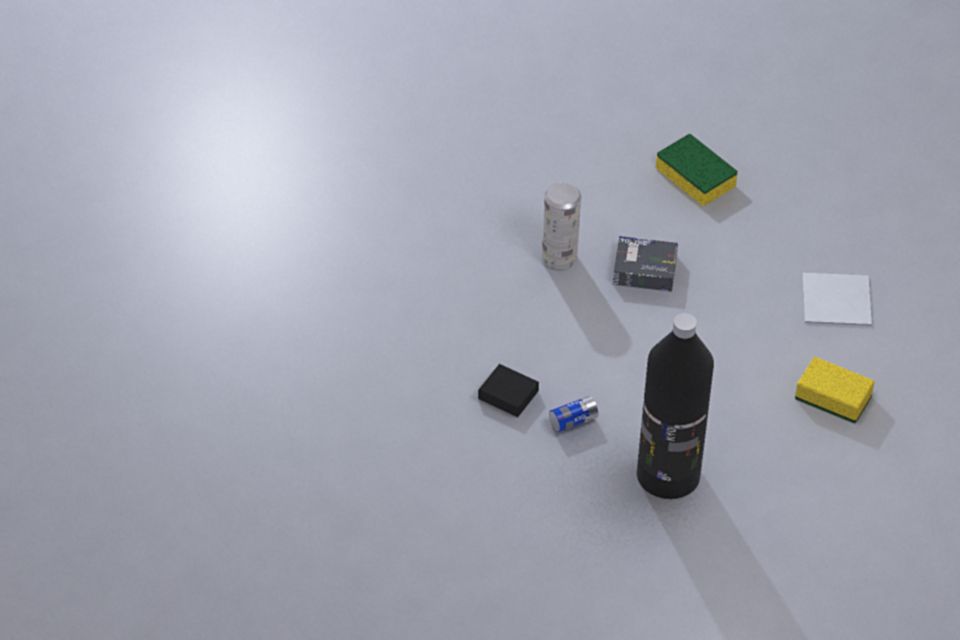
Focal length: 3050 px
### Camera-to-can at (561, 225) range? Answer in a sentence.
Along the camera's viewing axis, the can at (561, 225) is 4.38 m out.

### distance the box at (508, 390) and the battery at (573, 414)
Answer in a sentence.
The real-world distance between the box at (508, 390) and the battery at (573, 414) is approximately 0.10 m.

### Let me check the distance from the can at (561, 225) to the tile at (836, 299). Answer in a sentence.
The can at (561, 225) and the tile at (836, 299) sit about 0.42 m from each other.

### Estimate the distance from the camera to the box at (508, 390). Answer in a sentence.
Relative to the camera, the box at (508, 390) sits at a depth of 4.26 m.

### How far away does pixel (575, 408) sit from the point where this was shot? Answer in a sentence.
As far as I can tell, pixel (575, 408) is 4.23 m from the camera.

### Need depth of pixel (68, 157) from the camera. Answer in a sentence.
In camera coordinates, pixel (68, 157) has a depth of 4.59 m.

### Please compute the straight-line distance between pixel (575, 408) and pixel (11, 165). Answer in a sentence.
The vector from pixel (575, 408) to pixel (11, 165) has a length of 0.97 m.

